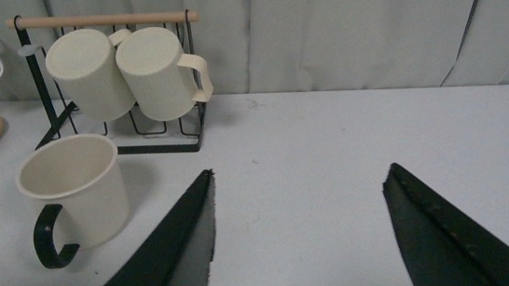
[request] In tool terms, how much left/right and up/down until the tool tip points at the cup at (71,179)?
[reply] Approximately 21.2 centimeters left and 22.3 centimeters down.
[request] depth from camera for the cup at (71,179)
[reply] The camera is 41.3 centimeters from the cup at (71,179).
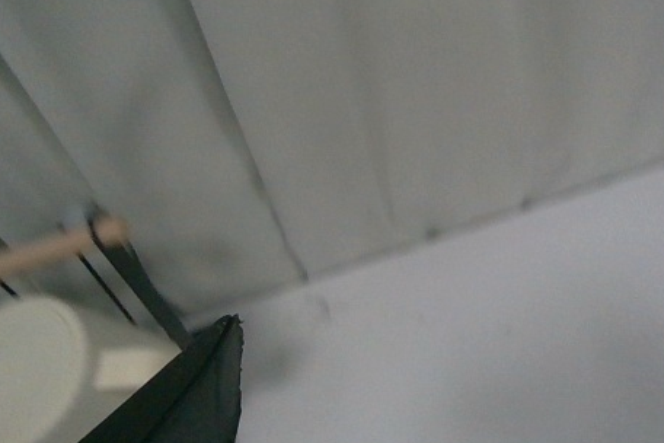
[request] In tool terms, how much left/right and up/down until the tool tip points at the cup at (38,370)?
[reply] Approximately 18.7 centimeters left and 14.6 centimeters down.
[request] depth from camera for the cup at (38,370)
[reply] The camera is 27.8 centimeters from the cup at (38,370).
